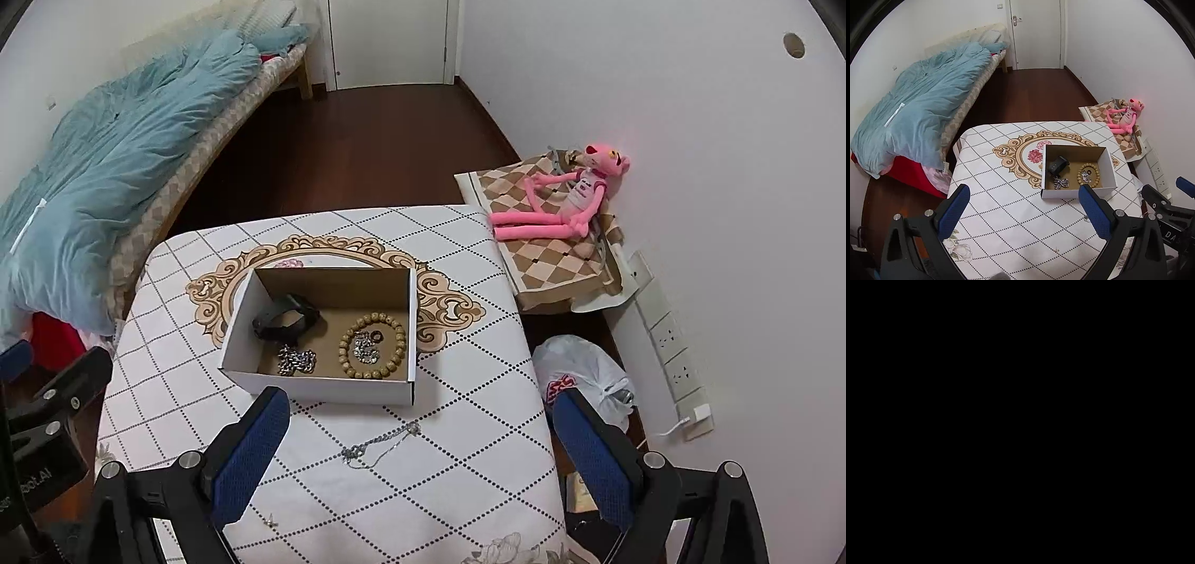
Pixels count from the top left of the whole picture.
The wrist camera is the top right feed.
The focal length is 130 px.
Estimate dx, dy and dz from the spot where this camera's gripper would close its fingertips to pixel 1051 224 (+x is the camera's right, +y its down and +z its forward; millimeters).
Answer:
(67, 149, 134)

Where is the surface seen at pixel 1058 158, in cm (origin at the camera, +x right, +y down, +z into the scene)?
(8.9, 2.9, 32.2)

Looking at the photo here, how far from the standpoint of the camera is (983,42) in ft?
4.904

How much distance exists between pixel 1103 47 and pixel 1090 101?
0.671 m

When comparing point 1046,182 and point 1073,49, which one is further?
point 1073,49

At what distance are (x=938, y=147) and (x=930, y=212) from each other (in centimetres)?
42.1

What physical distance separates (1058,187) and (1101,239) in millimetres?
185

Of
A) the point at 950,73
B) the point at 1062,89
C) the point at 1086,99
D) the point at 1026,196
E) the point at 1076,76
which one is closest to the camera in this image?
the point at 1026,196

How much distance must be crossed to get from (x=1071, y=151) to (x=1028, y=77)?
1.816 m

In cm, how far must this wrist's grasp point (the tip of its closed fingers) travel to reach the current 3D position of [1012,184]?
22.2

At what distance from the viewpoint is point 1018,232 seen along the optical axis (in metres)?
0.259

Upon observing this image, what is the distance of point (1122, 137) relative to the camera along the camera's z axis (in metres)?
0.686

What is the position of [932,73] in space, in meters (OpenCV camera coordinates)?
(-0.970, -0.781, 1.009)

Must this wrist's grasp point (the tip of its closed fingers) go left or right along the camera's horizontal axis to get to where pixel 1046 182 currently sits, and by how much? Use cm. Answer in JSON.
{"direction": "right", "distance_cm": 6.0}

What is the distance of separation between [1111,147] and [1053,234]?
0.340 m

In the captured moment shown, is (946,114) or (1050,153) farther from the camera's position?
(946,114)

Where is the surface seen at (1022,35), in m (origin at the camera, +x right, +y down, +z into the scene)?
(-0.009, -1.790, 1.567)

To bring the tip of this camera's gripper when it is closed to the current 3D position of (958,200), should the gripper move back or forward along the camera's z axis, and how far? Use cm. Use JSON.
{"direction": "back", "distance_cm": 4.3}

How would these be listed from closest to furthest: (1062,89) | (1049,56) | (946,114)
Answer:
(946,114) < (1062,89) < (1049,56)

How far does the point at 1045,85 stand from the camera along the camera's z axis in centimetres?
161.7

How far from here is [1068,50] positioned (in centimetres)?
167.3

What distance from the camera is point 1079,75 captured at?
1535mm

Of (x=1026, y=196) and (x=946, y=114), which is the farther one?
(x=946, y=114)

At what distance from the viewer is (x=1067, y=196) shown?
279 mm

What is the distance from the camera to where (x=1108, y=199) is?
0.930ft

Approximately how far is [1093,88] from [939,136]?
1484mm

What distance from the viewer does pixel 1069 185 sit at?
12.68 inches
